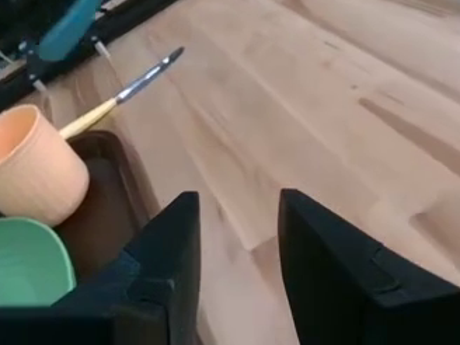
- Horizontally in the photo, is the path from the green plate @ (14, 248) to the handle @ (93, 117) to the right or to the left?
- right
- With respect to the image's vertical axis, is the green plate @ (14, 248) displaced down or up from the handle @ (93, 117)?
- down
